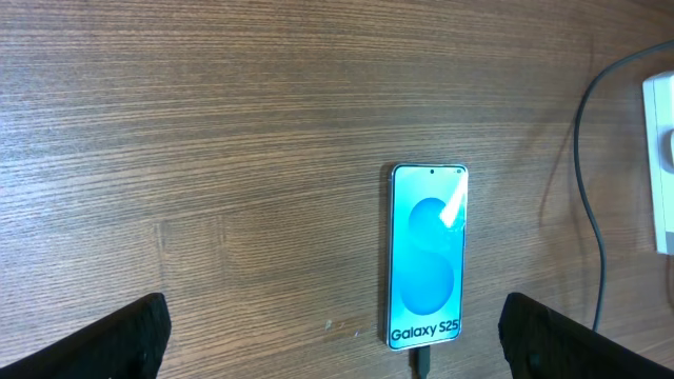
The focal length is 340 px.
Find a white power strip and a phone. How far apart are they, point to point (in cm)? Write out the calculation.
White power strip: pixel (658, 84), depth ~ 35.5 cm
Phone: pixel (429, 185), depth ~ 26.6 cm
Offset across the image ~ 28.7 cm
Depth offset = 35.5 - 26.6 = 8.9 cm
Total distance = sqrt(offset across the image**2 + depth offset**2) = sqrt(28.7**2 + 8.9**2) = 30.0 cm
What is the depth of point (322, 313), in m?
0.250
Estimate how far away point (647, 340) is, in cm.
40.2
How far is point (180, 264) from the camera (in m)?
0.214
